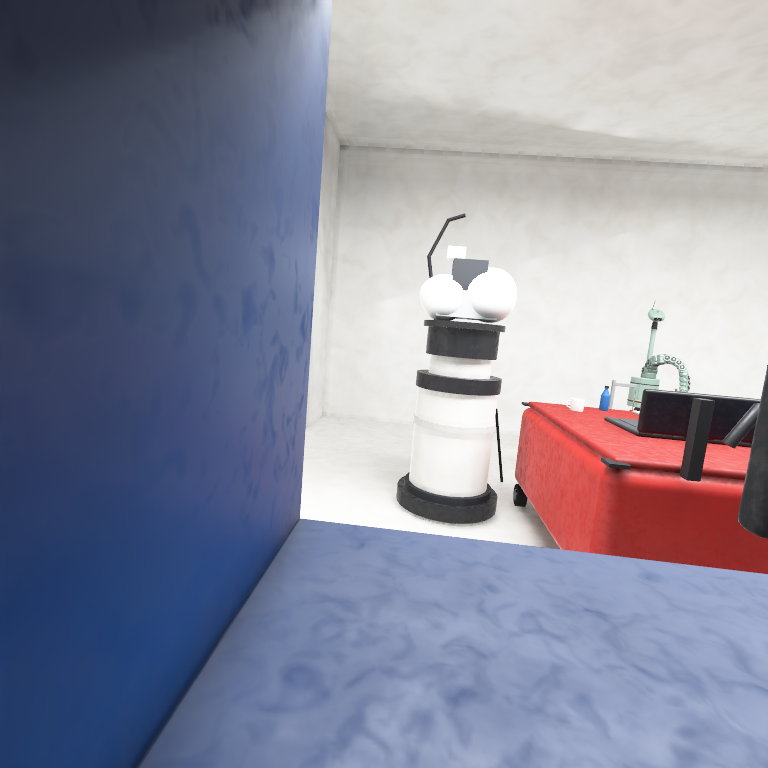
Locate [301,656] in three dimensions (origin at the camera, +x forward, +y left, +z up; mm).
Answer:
(287, 55, -180)

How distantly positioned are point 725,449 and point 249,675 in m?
3.06

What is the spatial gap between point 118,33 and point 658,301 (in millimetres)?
7657

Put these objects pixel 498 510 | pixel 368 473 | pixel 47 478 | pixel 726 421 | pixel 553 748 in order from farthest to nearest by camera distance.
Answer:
pixel 368 473, pixel 498 510, pixel 726 421, pixel 553 748, pixel 47 478

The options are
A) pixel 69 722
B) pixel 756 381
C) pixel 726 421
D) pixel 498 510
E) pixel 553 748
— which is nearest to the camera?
pixel 69 722

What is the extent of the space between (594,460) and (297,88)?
2.38m

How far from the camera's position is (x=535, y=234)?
6.51 meters

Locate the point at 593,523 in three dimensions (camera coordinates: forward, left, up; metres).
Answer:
(2.193, -1.058, -0.704)

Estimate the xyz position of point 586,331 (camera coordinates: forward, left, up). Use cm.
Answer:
(661.3, -308.3, 79.9)

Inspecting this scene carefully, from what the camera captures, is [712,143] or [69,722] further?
[712,143]

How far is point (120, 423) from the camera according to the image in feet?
0.59

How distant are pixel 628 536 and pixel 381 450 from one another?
11.481 feet

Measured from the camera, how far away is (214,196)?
0.784 feet

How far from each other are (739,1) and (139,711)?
522.4 centimetres

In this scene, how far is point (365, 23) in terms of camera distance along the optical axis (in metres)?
3.91

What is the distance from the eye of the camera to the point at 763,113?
15.753 feet

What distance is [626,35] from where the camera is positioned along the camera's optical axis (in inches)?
149.05

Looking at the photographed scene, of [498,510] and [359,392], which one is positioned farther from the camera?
[359,392]

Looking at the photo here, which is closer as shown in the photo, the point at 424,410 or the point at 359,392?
the point at 424,410

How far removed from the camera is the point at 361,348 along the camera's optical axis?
6941 millimetres

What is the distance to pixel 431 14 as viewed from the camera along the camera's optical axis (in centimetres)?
373.3

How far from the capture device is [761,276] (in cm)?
631.2

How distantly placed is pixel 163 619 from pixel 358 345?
6.76 m
